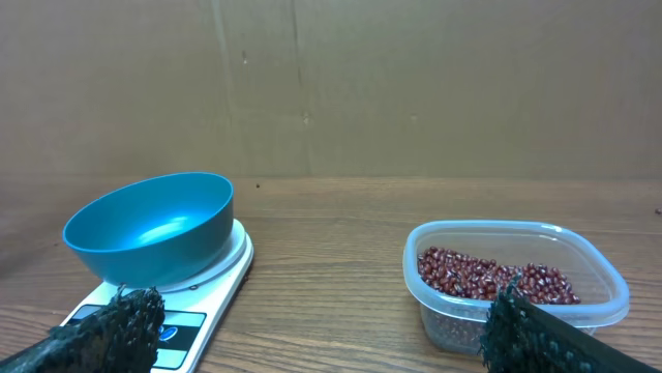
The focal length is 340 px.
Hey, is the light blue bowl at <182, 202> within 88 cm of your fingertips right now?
Yes.
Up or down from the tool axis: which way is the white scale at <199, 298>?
Down.
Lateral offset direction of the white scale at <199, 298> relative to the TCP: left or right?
Left.
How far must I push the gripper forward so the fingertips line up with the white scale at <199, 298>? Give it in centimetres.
Roughly 18.7 cm.
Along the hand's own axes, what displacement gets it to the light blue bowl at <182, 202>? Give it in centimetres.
19.1 cm left, then 13.0 cm down, then 31.3 cm forward.
